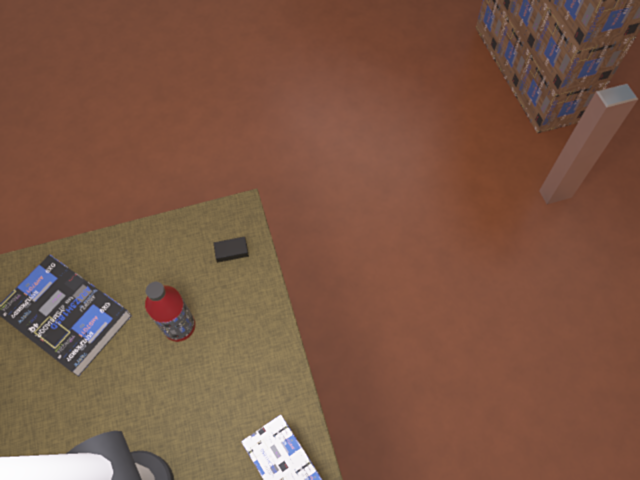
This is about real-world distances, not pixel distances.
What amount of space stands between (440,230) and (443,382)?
1.710 ft

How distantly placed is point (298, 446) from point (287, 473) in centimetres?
4.5

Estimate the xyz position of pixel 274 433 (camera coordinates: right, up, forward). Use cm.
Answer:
(-7.5, -32.0, 98.0)

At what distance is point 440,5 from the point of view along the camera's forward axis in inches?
99.47

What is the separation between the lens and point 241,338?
1129 millimetres

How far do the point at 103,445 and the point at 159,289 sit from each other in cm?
25.9

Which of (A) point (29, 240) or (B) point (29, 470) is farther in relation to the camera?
(A) point (29, 240)

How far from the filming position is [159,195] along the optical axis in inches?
82.95

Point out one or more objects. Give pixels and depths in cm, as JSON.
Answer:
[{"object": "box", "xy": [231, 249], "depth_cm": 119.5}, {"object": "bottle", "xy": [169, 312], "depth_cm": 101.5}]

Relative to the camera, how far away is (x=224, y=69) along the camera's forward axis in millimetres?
2380

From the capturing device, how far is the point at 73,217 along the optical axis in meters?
2.071

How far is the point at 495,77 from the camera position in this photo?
2333mm

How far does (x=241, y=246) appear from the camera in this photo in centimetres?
119.7

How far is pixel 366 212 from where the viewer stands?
6.753 ft

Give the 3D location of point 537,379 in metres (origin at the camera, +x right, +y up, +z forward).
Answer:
(0.653, -0.419, 1.777)

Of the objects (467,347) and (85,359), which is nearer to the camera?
(85,359)

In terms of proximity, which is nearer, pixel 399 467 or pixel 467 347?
pixel 399 467

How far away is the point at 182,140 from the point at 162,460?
145.0 centimetres
